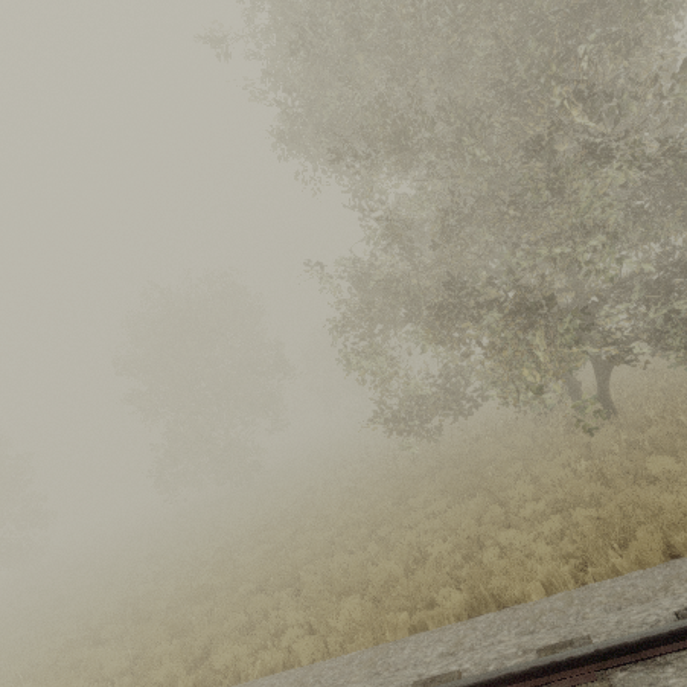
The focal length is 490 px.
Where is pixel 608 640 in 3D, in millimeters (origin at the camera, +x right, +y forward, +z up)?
(2427, 3999, -2730)

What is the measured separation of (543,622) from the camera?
5270 mm

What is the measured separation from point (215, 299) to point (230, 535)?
19.4 m

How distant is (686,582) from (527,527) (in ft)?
13.0

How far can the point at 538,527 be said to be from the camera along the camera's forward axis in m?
8.40

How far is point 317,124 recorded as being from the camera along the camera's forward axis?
47.8ft

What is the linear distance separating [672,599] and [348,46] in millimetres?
11914

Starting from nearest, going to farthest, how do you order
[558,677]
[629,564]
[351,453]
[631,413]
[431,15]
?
[558,677] < [629,564] < [431,15] < [631,413] < [351,453]

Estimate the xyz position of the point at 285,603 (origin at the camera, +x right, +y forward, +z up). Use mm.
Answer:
(-1229, 10043, -5621)

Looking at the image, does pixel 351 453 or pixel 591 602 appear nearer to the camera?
pixel 591 602

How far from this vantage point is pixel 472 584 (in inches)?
279

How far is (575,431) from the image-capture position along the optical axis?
1338 centimetres

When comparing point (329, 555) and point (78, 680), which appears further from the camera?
point (329, 555)

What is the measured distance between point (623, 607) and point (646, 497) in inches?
123

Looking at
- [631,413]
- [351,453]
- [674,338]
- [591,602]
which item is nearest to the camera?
[591,602]

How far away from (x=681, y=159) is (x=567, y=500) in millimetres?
6678

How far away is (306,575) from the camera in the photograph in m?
10.7

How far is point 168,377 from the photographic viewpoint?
105ft

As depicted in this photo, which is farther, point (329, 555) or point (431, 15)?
point (329, 555)

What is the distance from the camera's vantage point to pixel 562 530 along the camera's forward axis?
328 inches

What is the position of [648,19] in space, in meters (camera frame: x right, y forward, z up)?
(5.16, 8.41, 5.40)
